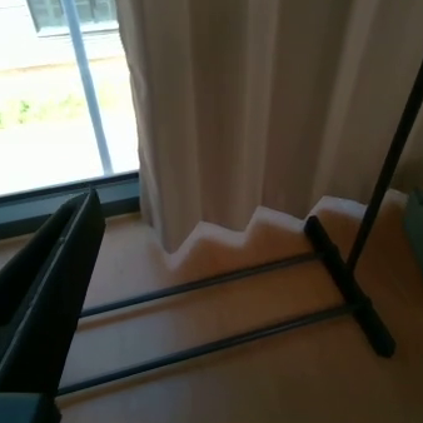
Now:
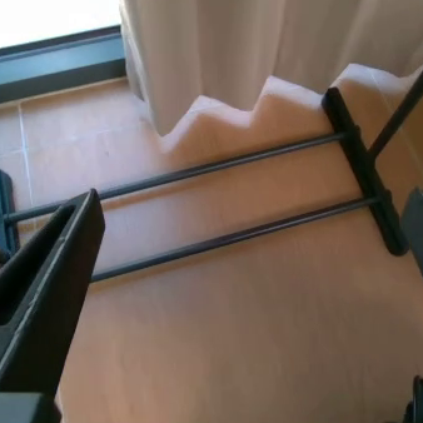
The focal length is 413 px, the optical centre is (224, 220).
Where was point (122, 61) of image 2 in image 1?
[136, 198]
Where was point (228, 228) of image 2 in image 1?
[226, 334]
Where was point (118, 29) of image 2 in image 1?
[135, 173]
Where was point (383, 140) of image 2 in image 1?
[355, 252]
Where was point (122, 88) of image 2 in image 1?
[136, 221]
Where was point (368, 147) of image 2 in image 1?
[346, 259]
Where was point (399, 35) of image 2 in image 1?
[360, 174]
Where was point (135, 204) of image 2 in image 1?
[143, 314]
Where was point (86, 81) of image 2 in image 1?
[107, 215]
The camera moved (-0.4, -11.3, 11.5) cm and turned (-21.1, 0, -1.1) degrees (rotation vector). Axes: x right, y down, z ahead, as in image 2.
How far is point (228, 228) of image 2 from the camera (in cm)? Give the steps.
In image 1: (226, 334)
Lens distortion: small
With the camera's turn undone = (226, 334) rotated by (21.1, 0, 1.1) degrees = (225, 179)
Parallax in y = 179 - 228 = -49 px
Pixels from centre = 179 - 220 = -41 px
Depth = (focal length × move down - pixels from centre × move ahead) / parallax = (413 × (-11.3) - (-41) × 11.5) / (-49) = (-4666.9 - (-471.5)) / (-49) = -4195.4 / (-49) = 85.6 cm
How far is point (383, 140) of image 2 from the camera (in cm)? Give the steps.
In image 1: (355, 252)
Lens distortion: small
With the camera's turn undone = (355, 252) rotated by (21.1, 0, 1.1) degrees = (361, 99)
Parallax in y = 99 - 140 = -41 px
Pixels from centre = 99 - 220 = -121 px
Depth = (focal length × move down - pixels from centre × move ahead) / parallax = (413 × (-11.3) - (-121) × 11.5) / (-41) = (-4666.9 - (-1391.5)) / (-41) = -3275.4 / (-41) = 79.9 cm
